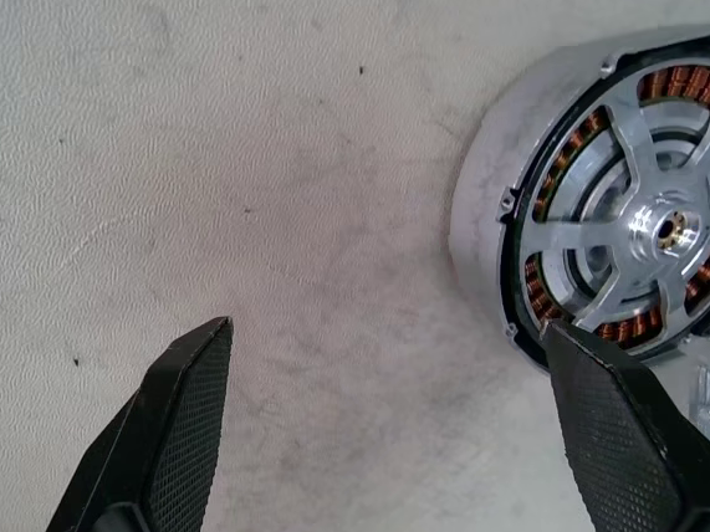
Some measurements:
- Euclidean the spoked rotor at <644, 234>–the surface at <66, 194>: 0.14m
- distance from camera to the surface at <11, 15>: 0.10m
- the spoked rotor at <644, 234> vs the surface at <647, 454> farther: The spoked rotor at <644, 234>
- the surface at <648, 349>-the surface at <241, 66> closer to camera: The surface at <241, 66>
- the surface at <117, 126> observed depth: 0.11m
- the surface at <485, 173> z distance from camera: 0.12m
